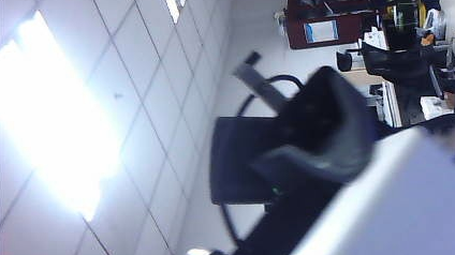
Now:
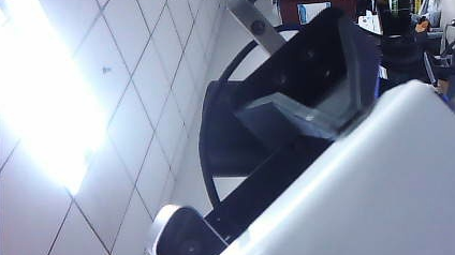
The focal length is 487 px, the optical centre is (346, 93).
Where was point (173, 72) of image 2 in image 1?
[183, 95]
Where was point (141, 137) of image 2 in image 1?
[153, 161]
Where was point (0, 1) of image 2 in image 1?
[14, 33]
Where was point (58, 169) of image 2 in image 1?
[73, 196]
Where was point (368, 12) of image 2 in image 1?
[374, 28]
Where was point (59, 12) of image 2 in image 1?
[71, 41]
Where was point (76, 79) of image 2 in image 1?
[89, 107]
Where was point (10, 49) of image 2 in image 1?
[24, 80]
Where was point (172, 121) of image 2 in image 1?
[183, 144]
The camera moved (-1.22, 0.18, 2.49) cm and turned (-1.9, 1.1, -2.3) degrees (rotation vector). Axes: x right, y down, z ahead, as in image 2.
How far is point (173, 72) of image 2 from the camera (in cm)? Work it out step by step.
Same point in image 1: (183, 95)
Lens distortion: small
Without the rotation = (183, 95) rotated by (1.9, -1.1, 2.3) degrees = (173, 72)
Parallax in x = 173 - 173 = 0 px, too small to triangulate
Depth by eye ~ 457.8 cm
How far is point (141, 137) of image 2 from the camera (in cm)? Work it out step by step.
Same point in image 1: (153, 161)
Lens distortion: small
Without the rotation = (153, 161) rotated by (1.9, -1.1, 2.3) degrees = (141, 137)
Parallax in x = 141 - 141 = 0 px, too small to triangulate
Depth by eye ~ 387.2 cm
